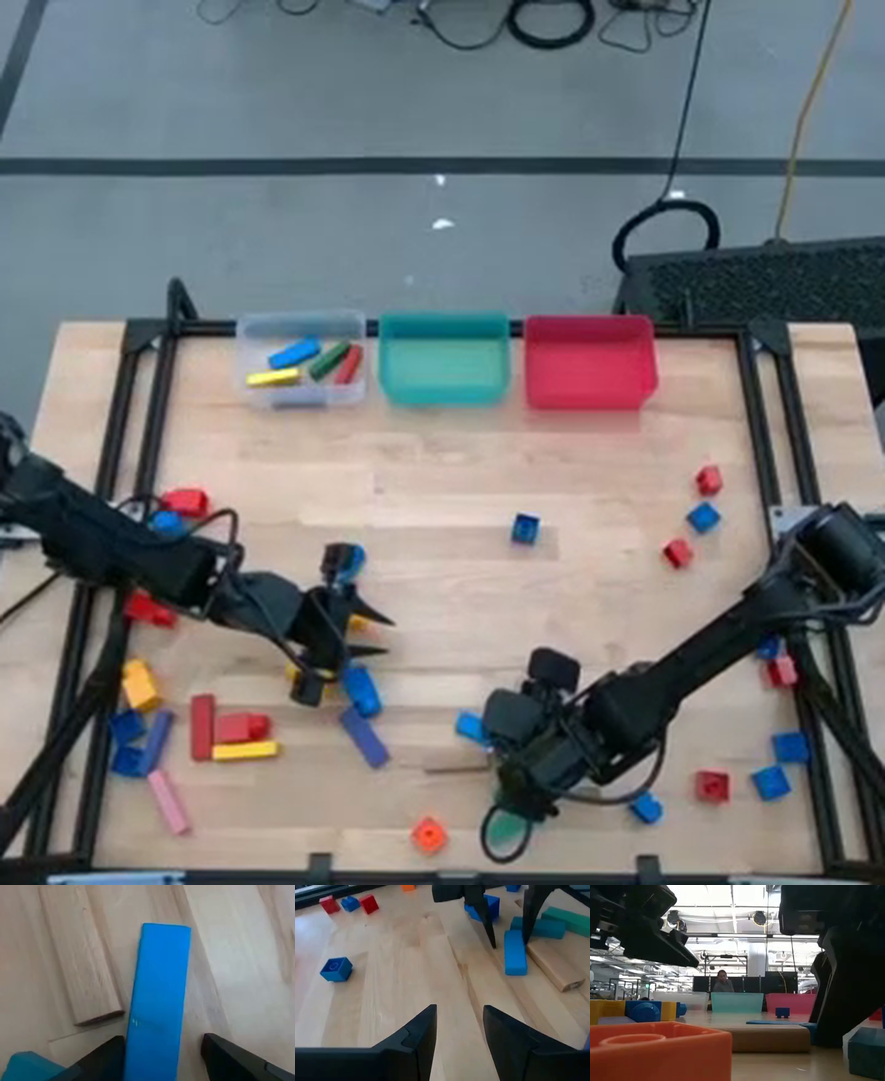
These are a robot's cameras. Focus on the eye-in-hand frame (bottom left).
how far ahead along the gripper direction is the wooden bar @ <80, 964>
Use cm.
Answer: 1.2 cm
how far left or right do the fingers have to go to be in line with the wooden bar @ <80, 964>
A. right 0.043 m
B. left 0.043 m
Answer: B. left 0.043 m
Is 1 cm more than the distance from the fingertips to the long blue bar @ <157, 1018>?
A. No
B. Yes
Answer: A. No
